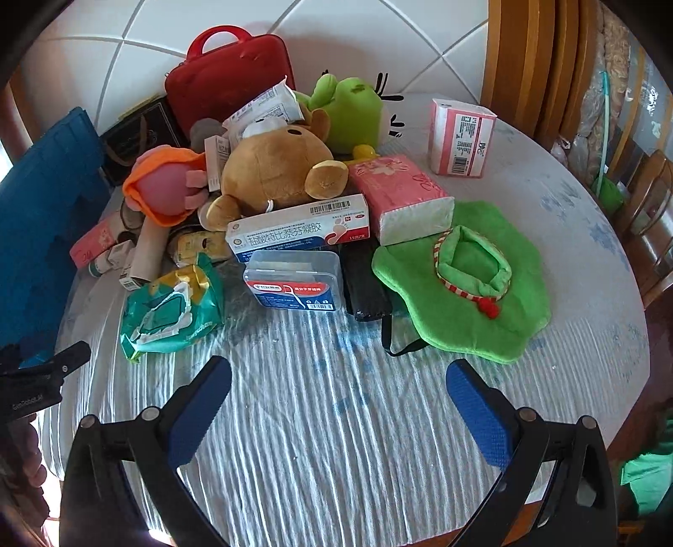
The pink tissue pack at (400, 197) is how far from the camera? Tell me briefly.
Depth: 0.242 m.

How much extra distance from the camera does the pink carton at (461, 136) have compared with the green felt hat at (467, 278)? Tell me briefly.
About 0.056 m.

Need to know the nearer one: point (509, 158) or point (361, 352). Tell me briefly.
Point (361, 352), I think.

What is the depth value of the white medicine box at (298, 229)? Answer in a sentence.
It's roughly 0.228 m from the lens.

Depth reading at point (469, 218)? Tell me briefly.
Estimated at 0.282 m.

